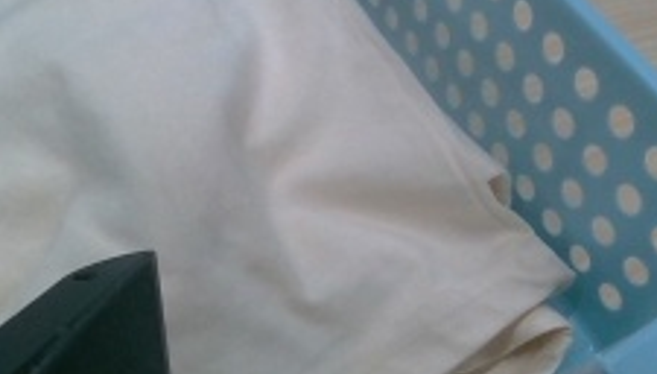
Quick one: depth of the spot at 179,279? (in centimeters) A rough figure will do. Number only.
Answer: 16
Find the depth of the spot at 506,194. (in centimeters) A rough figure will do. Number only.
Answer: 20
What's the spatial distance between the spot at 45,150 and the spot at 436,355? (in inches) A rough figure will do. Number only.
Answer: 5
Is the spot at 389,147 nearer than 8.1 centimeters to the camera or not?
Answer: nope
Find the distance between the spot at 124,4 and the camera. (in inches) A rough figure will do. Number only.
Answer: 9
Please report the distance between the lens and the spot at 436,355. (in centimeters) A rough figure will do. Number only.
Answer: 17
